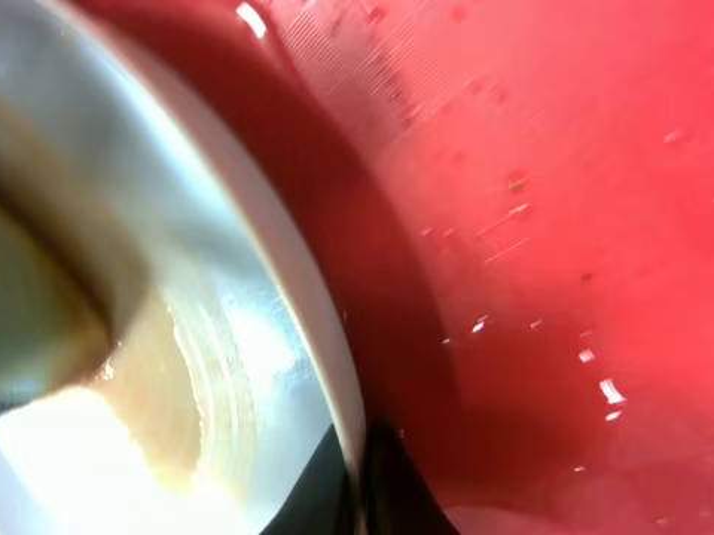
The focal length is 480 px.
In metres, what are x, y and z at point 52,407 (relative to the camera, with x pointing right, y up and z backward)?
(-0.091, -0.042, -0.145)

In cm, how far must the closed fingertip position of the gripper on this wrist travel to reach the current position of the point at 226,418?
3.5

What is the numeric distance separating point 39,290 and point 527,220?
4.32 inches

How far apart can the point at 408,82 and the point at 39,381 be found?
0.108m

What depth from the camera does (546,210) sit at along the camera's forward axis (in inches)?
2.69

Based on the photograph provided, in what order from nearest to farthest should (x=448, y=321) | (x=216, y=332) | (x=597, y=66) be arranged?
(x=597, y=66), (x=448, y=321), (x=216, y=332)

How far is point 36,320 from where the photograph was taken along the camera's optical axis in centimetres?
11.2

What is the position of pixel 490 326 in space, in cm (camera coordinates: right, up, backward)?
(2.2, -1.0, -7.8)

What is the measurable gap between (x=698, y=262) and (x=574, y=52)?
0.031m

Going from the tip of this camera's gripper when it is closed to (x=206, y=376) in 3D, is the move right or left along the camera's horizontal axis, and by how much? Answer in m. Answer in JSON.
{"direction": "left", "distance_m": 0.035}

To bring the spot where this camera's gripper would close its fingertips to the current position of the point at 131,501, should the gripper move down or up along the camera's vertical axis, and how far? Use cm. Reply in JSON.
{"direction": "down", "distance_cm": 3.5}

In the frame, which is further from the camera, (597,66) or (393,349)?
(393,349)

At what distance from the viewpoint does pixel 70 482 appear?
6.05 inches

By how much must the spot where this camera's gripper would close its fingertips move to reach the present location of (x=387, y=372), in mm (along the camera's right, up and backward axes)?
(5, 15, 4)

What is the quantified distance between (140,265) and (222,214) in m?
0.030

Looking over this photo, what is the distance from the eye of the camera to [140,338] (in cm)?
11.7

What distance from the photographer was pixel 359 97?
0.076m

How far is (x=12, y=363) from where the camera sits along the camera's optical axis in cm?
10.9

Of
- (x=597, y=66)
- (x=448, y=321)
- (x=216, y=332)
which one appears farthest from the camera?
(x=216, y=332)

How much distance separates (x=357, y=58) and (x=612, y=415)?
67 millimetres

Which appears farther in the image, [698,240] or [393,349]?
[393,349]

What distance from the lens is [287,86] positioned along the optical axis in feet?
0.266

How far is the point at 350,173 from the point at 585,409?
2.10 inches

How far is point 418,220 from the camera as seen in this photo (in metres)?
0.078

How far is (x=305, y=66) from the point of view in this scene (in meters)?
0.079

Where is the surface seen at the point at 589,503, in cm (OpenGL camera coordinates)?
(3.9, -3.9, -8.0)
